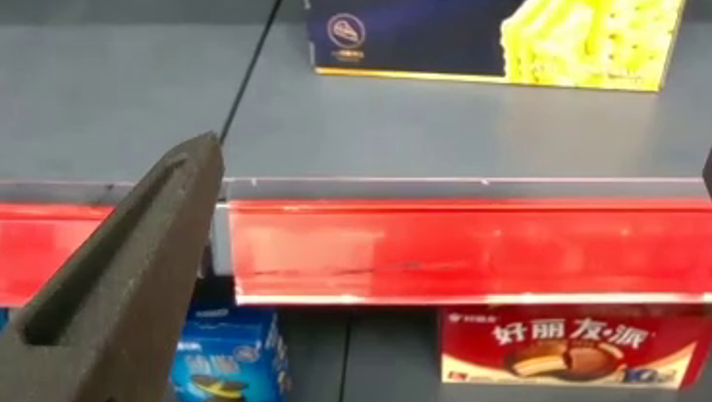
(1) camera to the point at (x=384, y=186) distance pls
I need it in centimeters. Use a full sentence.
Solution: Judging by eye, the point at (x=384, y=186) is 26 cm from the camera.
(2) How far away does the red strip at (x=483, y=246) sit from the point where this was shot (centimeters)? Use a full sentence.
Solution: Measured from the camera, the red strip at (x=483, y=246) is 25 cm away.
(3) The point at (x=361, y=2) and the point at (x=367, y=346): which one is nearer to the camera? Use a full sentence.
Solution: Checking the point at (x=361, y=2) against the point at (x=367, y=346), the one with less depth is the point at (x=361, y=2).
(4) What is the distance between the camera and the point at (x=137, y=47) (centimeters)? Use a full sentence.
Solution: In this image, the depth of the point at (x=137, y=47) is roughly 35 cm.
